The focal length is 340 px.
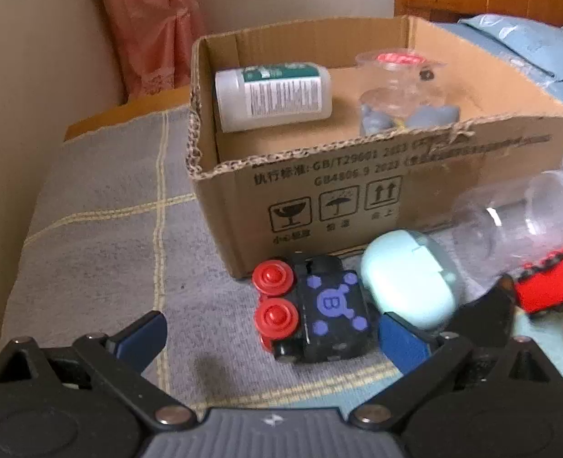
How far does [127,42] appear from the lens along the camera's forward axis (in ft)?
2.298

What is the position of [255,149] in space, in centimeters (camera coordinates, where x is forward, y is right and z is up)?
(23.9, -1.9, 5.7)

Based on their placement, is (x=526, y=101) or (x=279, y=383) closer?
(x=279, y=383)

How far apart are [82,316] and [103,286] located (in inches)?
0.95

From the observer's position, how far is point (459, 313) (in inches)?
5.99

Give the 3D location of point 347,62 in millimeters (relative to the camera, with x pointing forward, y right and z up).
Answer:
(351, 77, 191)

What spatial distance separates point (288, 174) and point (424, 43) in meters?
0.302

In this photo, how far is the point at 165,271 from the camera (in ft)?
0.646

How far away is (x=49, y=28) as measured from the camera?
38.4 centimetres

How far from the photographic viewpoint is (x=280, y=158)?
0.135 meters

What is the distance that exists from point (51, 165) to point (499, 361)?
15.12 inches

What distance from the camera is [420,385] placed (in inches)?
2.67

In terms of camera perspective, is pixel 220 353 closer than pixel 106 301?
Yes

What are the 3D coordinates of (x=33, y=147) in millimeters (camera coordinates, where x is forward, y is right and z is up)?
(342, -318, 106)

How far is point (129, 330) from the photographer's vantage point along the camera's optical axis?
107 mm

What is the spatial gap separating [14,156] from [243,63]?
0.936 feet

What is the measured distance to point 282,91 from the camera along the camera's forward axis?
225mm

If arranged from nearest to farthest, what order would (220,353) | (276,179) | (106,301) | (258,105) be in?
(276,179) < (220,353) < (106,301) < (258,105)

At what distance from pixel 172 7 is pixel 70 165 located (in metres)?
0.610

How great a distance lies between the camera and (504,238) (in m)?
0.146

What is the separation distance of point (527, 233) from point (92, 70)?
76.1 cm

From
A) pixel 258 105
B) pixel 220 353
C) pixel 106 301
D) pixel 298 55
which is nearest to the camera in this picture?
pixel 220 353

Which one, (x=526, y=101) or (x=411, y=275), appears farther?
(x=526, y=101)
